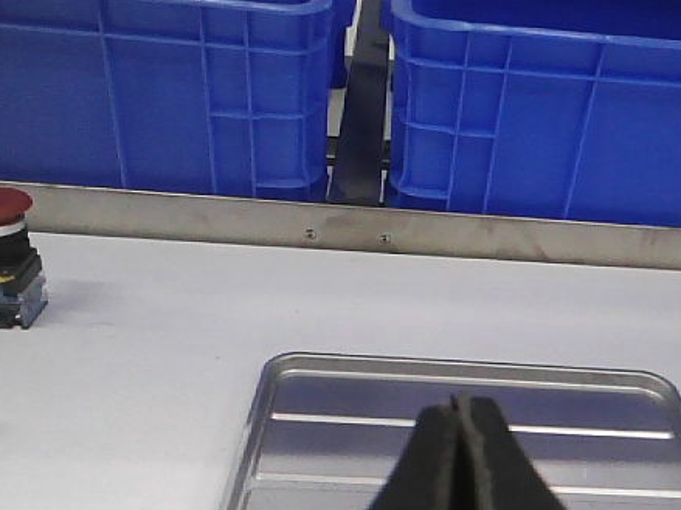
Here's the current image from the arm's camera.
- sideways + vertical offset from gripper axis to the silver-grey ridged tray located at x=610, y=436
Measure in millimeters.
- It's 84 mm right and 168 mm down.
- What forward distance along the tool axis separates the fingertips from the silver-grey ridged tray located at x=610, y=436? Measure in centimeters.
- 25.6 cm ahead.
